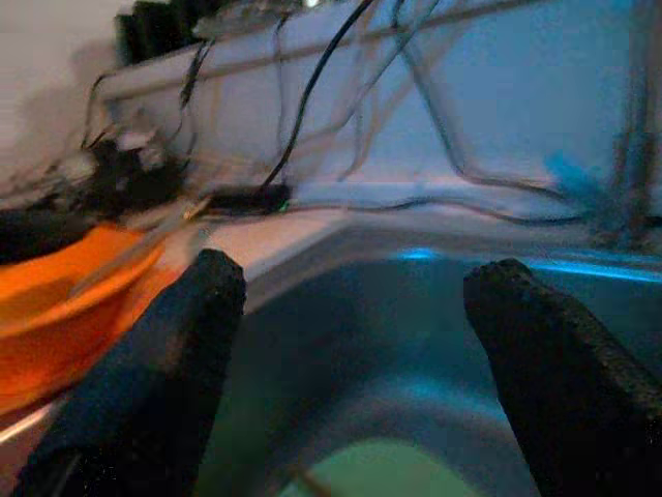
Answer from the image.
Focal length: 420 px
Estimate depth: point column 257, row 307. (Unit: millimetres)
377 millimeters
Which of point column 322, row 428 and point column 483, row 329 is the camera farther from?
Point column 322, row 428
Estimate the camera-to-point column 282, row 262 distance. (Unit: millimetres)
422 millimeters
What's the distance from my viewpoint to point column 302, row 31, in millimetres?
476 millimeters
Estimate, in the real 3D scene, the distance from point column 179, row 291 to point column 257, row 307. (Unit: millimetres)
306 millimeters
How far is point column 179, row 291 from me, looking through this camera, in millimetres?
77 millimeters
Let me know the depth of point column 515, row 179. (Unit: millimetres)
428 millimeters
